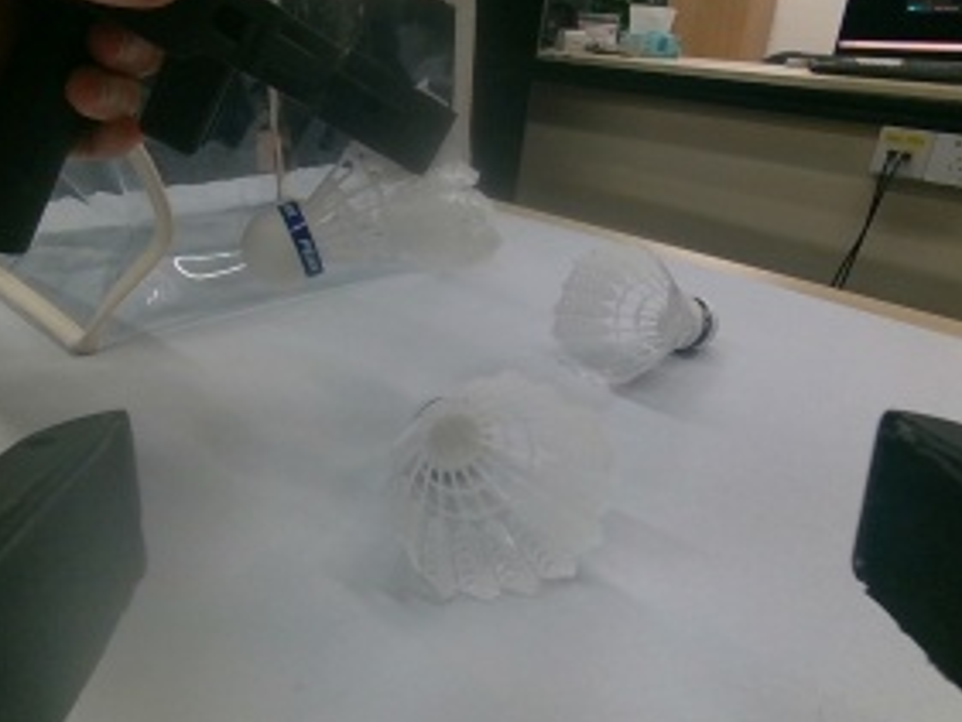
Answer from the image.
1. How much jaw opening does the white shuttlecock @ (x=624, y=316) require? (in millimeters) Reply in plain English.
The white shuttlecock @ (x=624, y=316) is roughly 57 millimeters across.
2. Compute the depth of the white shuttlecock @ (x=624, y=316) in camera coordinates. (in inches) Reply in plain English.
The camera is separated from the white shuttlecock @ (x=624, y=316) by 13.3 inches.
